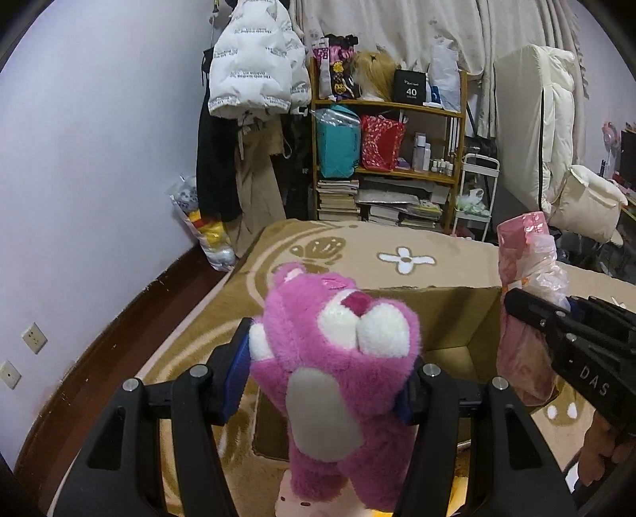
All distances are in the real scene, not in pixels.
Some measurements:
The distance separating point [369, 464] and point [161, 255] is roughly 118.8 centimeters.
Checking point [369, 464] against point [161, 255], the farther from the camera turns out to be point [161, 255].
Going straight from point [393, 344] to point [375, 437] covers 3.8 centimeters.
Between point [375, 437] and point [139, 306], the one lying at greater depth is point [139, 306].
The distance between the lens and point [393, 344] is 7.0 centimeters.
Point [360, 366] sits 7.2 centimeters from the camera.
